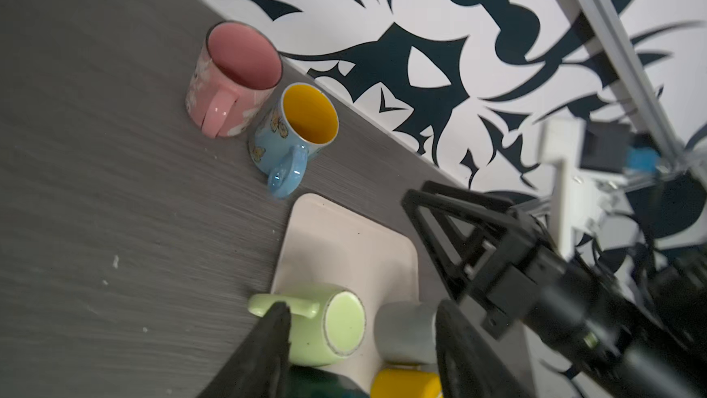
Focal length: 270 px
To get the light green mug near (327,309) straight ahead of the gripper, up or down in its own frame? down
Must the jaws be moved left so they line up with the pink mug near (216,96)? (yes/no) yes
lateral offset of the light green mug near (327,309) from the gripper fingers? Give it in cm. left: 3.1cm
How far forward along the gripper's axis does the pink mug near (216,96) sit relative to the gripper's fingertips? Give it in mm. 216mm
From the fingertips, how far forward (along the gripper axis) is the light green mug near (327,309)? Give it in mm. 121mm
